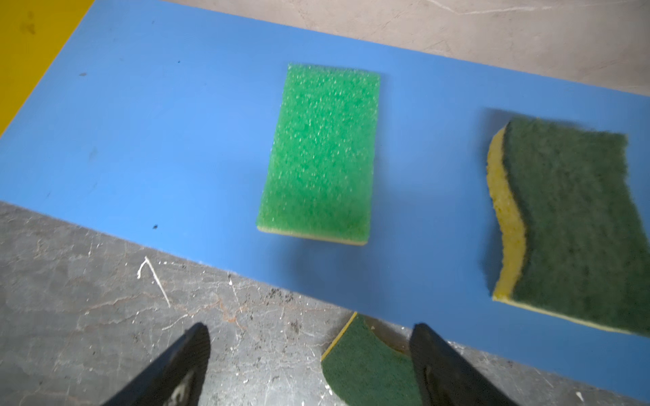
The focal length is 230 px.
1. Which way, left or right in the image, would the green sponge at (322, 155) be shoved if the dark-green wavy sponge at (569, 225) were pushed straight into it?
left
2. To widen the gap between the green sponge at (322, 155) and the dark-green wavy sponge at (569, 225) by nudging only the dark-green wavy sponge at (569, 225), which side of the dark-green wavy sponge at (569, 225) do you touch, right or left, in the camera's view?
left
